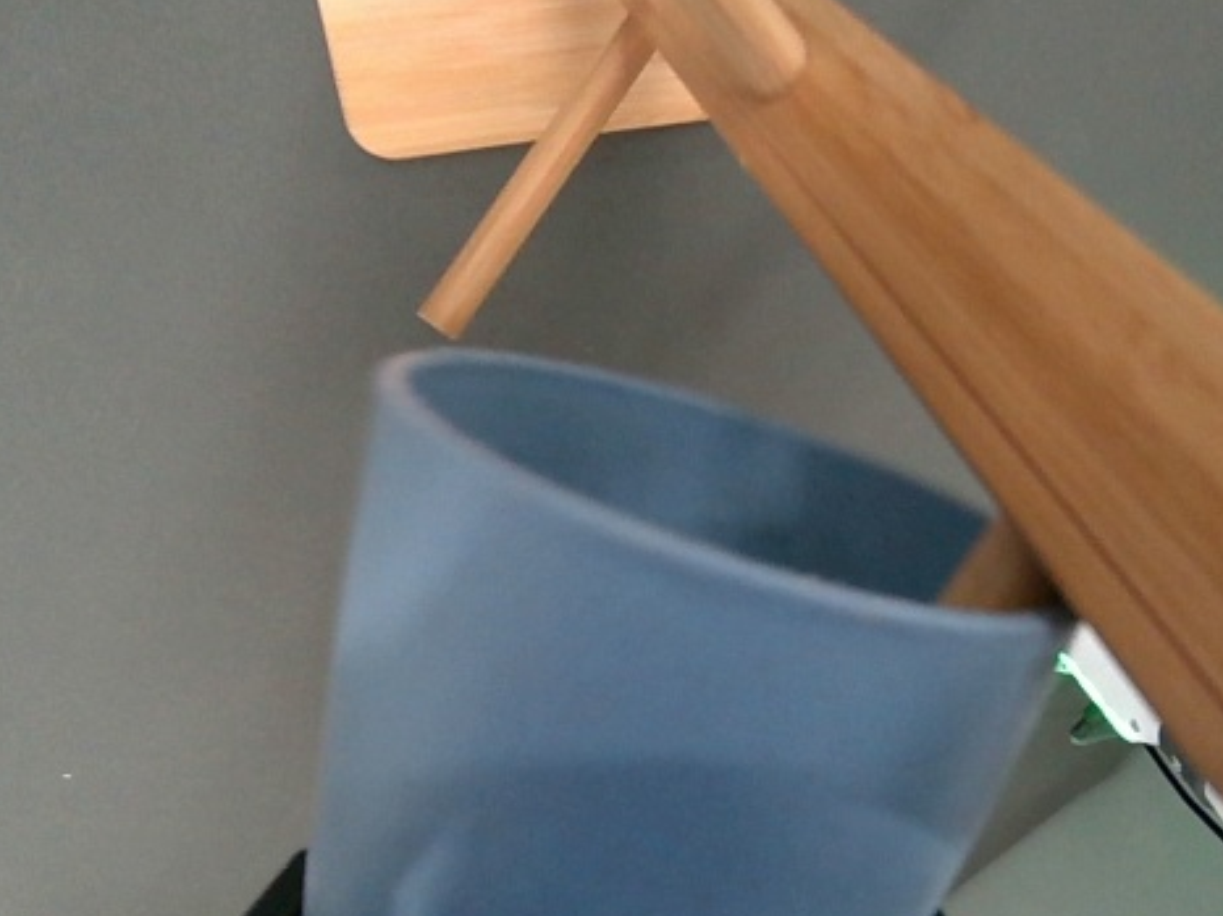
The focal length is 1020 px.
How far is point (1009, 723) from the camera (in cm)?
9.6
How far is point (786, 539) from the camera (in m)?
0.14
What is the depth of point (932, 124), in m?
0.13
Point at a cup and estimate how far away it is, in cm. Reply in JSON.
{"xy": [644, 770], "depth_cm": 8.4}
